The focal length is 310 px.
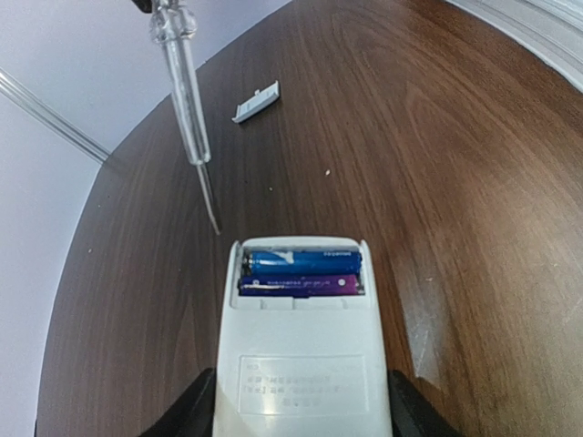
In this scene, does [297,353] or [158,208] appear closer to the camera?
[297,353]

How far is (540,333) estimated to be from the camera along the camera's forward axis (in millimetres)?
81

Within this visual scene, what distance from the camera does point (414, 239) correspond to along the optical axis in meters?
0.128

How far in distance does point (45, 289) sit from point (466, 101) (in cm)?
66.8

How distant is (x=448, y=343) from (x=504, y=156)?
3.46 inches

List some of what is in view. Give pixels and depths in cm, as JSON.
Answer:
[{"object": "counter", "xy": [437, 137], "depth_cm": 14.4}, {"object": "remote", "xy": [300, 365], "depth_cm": 8.5}, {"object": "purple battery", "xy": [299, 285], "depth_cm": 10.7}, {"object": "blue battery", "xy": [300, 261], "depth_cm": 11.3}]

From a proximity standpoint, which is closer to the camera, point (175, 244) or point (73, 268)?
point (175, 244)

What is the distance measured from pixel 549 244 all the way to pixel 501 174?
39 mm

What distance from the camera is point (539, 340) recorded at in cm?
8.0

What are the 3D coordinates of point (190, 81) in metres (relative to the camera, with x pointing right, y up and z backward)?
(-0.029, 0.039, -0.072)

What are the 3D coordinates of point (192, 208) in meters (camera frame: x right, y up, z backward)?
(-0.090, 0.017, -0.250)

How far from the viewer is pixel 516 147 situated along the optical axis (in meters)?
0.116

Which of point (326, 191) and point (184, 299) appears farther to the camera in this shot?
point (184, 299)

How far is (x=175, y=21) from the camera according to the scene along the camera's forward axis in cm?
6.2

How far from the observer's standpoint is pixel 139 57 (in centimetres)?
49.7

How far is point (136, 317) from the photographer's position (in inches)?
8.93

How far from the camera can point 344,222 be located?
0.154 m

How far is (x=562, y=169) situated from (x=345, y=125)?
0.429 feet
